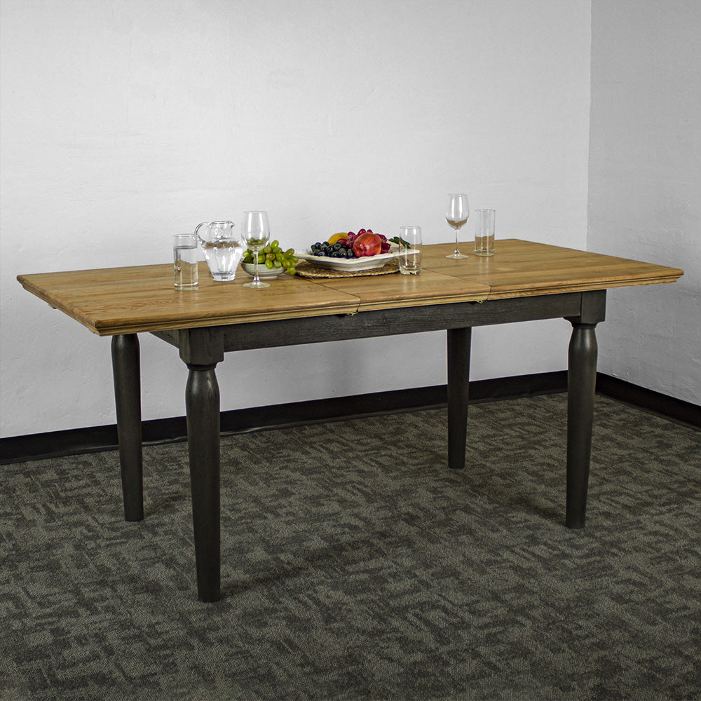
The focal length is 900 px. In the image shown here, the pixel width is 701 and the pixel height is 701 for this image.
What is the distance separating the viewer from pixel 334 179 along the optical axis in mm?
3736

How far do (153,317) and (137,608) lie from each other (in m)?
0.79

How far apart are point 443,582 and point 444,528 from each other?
359mm

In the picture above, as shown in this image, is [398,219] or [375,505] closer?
[375,505]

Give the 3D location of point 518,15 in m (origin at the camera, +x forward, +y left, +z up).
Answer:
(3.95, -0.74, 1.47)

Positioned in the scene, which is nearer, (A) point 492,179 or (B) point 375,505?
(B) point 375,505

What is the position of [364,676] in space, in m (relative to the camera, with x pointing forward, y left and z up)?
(1.98, -0.03, -0.72)

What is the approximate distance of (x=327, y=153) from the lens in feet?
12.1

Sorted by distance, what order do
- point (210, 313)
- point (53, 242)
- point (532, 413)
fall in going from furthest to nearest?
1. point (532, 413)
2. point (53, 242)
3. point (210, 313)

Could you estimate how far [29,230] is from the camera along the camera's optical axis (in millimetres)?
3291

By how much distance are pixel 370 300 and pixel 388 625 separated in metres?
0.80

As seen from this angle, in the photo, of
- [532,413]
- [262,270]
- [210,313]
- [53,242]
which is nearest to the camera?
[210,313]

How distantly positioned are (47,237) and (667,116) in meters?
2.54

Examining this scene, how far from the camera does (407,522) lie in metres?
2.80

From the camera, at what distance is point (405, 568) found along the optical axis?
2.50m

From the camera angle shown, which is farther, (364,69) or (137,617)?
(364,69)

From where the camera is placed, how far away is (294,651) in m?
2.09

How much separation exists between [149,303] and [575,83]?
271 centimetres

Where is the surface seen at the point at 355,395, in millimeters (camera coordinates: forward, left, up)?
(3951, -23, -199)

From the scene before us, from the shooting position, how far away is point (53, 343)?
340 centimetres

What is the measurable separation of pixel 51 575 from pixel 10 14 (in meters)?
1.93

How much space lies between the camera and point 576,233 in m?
4.26

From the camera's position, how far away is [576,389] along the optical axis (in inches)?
104
